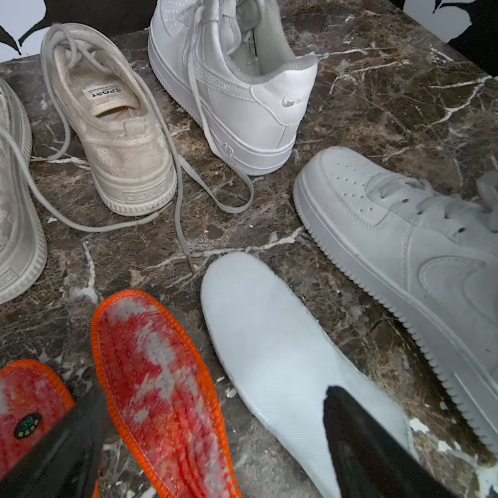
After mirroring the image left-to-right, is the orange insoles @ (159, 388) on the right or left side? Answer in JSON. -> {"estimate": "right"}
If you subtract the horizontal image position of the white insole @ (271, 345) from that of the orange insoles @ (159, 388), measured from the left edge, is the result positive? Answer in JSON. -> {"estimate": "no"}
